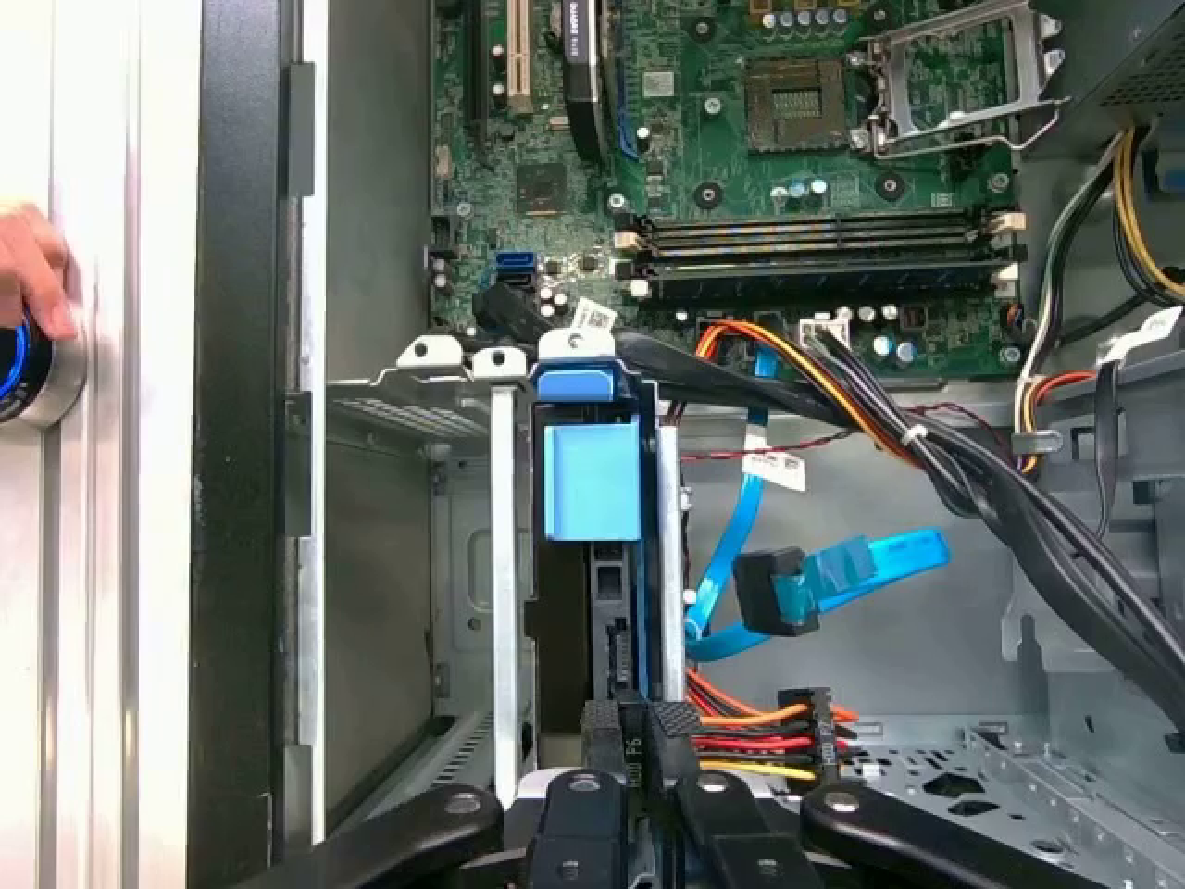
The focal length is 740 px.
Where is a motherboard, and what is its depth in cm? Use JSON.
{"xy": [660, 167], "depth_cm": 31.1}
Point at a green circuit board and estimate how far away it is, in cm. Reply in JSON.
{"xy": [515, 189], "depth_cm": 31.7}
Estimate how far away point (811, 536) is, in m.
0.313
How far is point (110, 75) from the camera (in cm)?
36.1
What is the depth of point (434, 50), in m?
0.326
